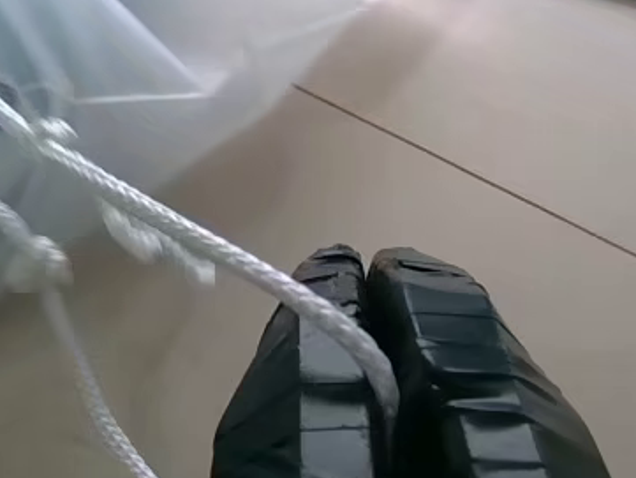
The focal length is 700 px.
- In terms of depth, which comes first from the camera: point 490,20 or point 377,381? Reply in plain English.
- The nearer one is point 377,381.
- the depth at point 508,388? (Unit: cm) Reply in plain English.
- Close to 6.4 cm.
- depth check: point 520,198 beyond point 467,66?
- No
- Where along the depth axis is point 409,134, counting from the camera? (Unit: cm) Reply in plain English.
- I'd say 22.0 cm.
- Judging from the image, how far is point 377,381 from point 490,20? (Unit: cm) Reply in plain English.
- About 25.1 cm apart.
- depth from camera for point 439,85
(Unit: cm) Reply in plain English.
- 24.2 cm from the camera.
